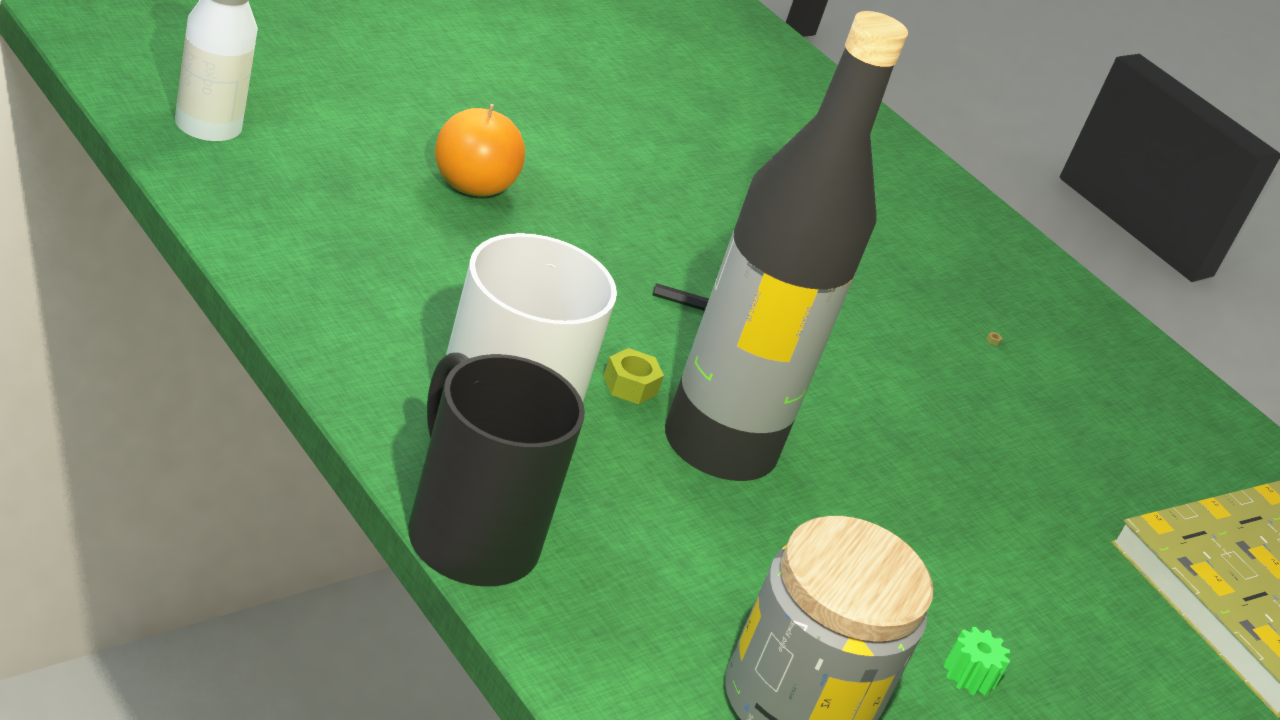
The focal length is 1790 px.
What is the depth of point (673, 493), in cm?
108.7
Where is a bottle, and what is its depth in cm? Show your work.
Position in the image: (786, 273)
Edges: (737, 220), (856, 269)
Span in the image = sqrt((856 - 737)^2 + (269 - 220)^2) = 129 px
Real span ≈ 7.4 cm
Depth = focal length * real span / span in the image = 1790 * 7.4 / 129 = 102.7 cm
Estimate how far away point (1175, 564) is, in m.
1.13
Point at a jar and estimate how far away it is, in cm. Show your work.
Position in the image: (830, 625)
Edges: (756, 599), (906, 664)
Span in the image = sqrt((906 - 756)^2 + (664 - 599)^2) = 163 px
Real span ≈ 8.3 cm
Depth = focal length * real span / span in the image = 1790 * 8.3 / 163 = 91.1 cm
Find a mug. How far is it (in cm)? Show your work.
Position in the image: (487, 477)
Edges: (476, 585), (514, 356)
Span in the image = sqrt((514 - 476)^2 + (585 - 356)^2) = 232 px
Real span ≈ 12.7 cm
Depth = focal length * real span / span in the image = 1790 * 12.7 / 232 = 98.0 cm
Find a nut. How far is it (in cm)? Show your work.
Position in the image: (633, 376)
Edges: (607, 367), (660, 385)
Span in the image = sqrt((660 - 607)^2 + (385 - 367)^2) = 56 px
Real span ≈ 3.6 cm
Depth = focal length * real span / span in the image = 1790 * 3.6 / 56 = 115.1 cm
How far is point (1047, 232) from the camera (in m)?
3.16
